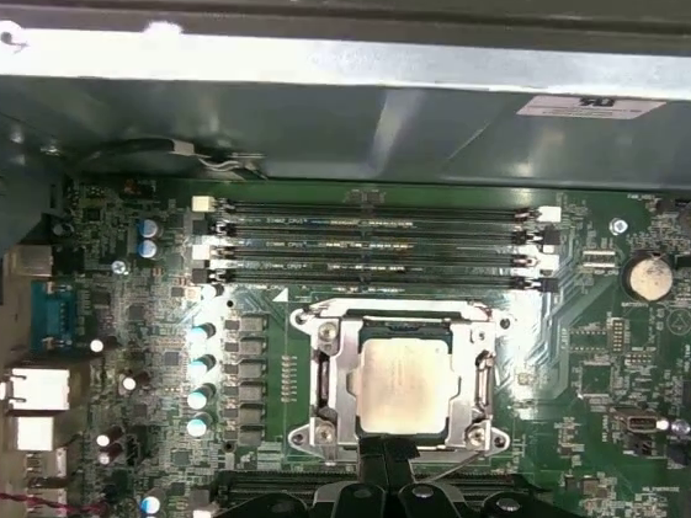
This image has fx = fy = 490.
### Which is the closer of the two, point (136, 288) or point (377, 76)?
point (377, 76)

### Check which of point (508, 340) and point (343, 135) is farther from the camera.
point (508, 340)

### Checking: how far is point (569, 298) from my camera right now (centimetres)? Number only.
22.5

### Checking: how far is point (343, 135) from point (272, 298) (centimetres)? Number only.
9.3

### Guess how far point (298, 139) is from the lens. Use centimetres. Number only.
16.7

